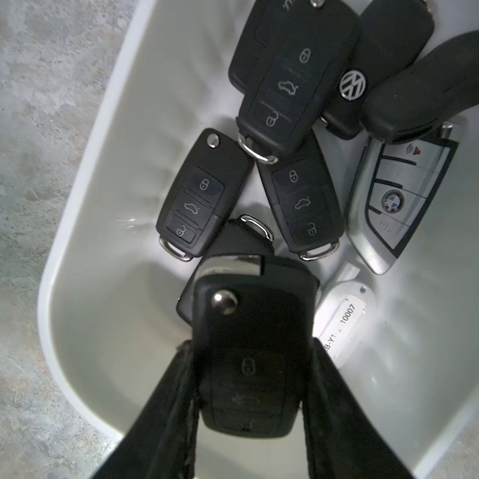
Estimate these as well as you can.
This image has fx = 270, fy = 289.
object width the black car key seen at (205, 192) (centimetres): 3.5
the black car key seen at (205, 192) overall length (centimetres): 6.8
